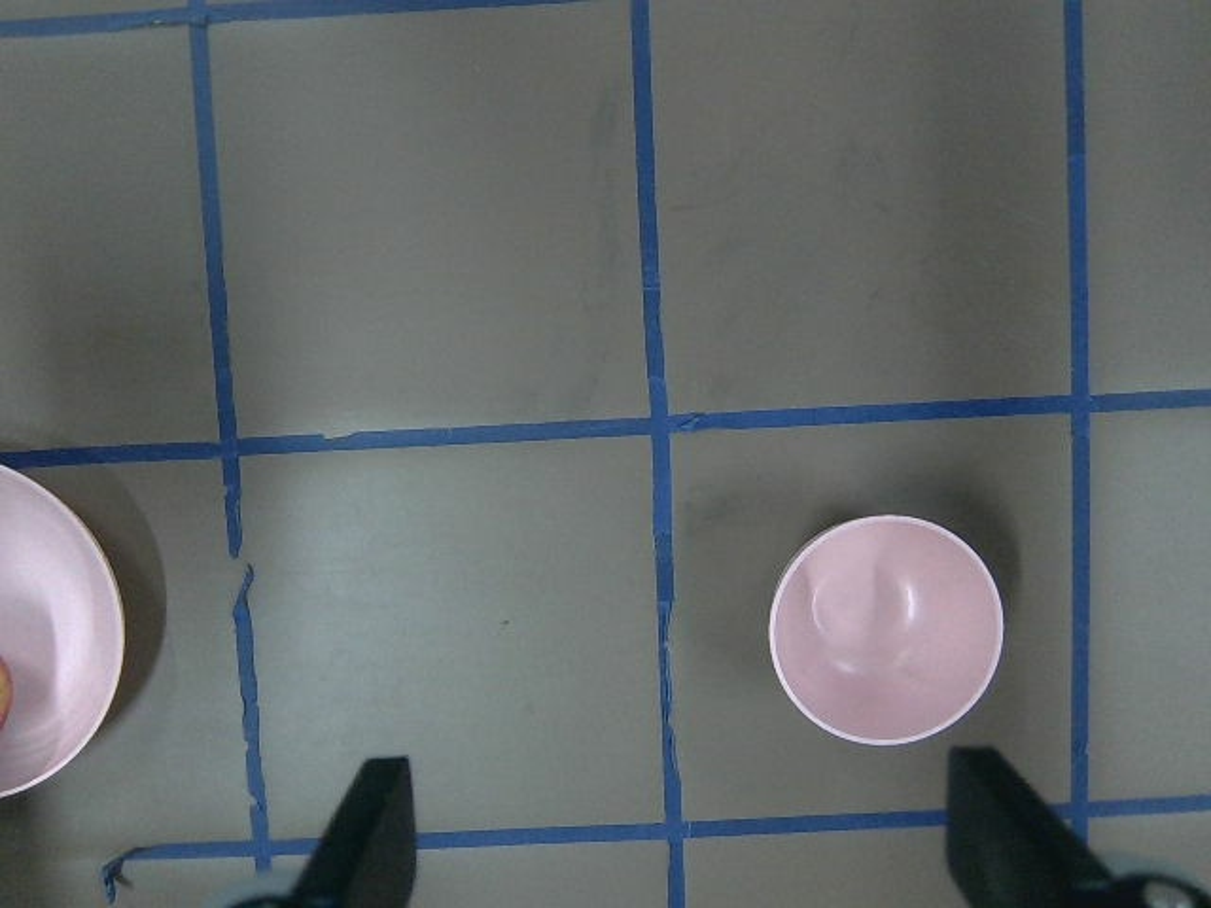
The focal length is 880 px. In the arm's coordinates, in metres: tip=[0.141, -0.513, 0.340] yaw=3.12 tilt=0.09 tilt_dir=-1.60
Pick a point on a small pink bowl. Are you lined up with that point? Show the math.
Small pink bowl: pixel (884, 615)
Where the gripper would land: (636, 546)
Error right in the picture ≈ 0.141 m
Error up in the picture ≈ -0.043 m
Picture right, in the arm's axes = (cos(yaw), sin(yaw)) = (cos(3.12), sin(3.12)) = (-1.000, 0.022)
Picture up, in the arm's axes = (-sin(yaw), cos(yaw)) = (-0.022, -1.000)
Move = error right × picture right + error up × picture up = 0.141 × (-1.000, 0.022) + (-0.043) × (-0.022, -1.000) = (-0.140, 0.046) m
New position = tip + move = (0.141, -0.513) + (-0.140, 0.046) = (0.001, -0.467) m
Length of the move = √((-0.140)² + 0.046²) = 0.147 m
Lined up (within 0.02 m)? 0.147 ≥ 0.02, so no
